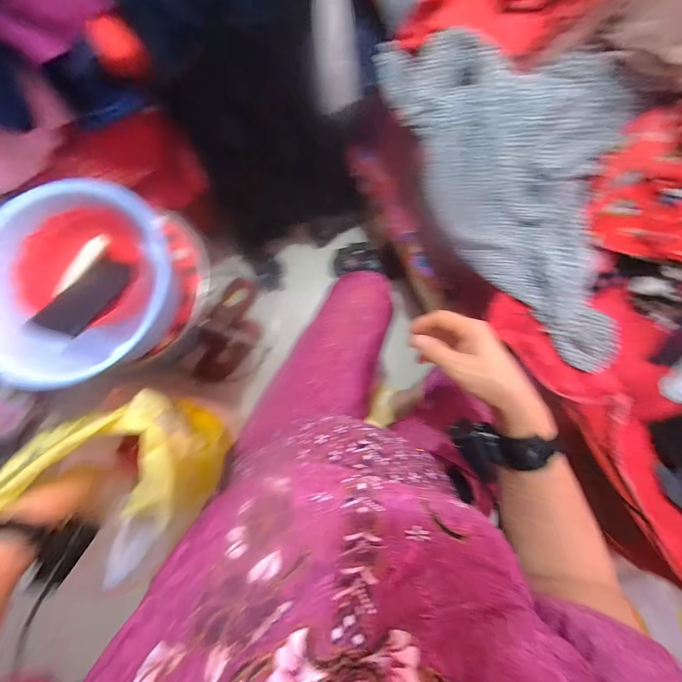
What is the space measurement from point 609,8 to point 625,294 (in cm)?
39.0

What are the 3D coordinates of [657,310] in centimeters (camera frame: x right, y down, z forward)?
(46.4, -4.4, 44.4)

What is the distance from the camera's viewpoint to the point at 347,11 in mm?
497

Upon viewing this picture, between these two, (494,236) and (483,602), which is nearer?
(483,602)

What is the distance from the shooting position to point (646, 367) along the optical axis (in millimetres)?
450

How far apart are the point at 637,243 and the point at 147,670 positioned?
0.654m

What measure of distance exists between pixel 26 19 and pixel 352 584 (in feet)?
2.333

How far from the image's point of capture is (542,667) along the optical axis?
0.170 meters

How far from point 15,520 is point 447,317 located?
498 millimetres

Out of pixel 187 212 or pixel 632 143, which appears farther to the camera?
pixel 187 212

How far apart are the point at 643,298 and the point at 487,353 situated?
349 millimetres

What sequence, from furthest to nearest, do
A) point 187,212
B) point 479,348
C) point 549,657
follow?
1. point 187,212
2. point 479,348
3. point 549,657

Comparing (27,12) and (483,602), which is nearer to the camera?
(483,602)

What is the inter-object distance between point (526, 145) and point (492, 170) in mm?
50

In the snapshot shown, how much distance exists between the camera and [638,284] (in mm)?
450

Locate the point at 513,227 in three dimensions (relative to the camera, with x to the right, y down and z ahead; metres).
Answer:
(0.268, -0.177, 0.469)

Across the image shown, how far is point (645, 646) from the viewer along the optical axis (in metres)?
0.211

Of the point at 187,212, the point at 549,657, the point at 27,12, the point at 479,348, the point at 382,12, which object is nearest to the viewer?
the point at 549,657

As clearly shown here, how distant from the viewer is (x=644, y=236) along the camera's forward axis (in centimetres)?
41.5

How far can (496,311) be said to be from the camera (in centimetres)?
48.1

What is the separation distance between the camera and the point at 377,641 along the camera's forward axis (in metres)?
0.170

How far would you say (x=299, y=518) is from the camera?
232mm

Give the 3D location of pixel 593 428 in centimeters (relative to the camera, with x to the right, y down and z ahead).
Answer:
(37.3, 12.9, 44.7)
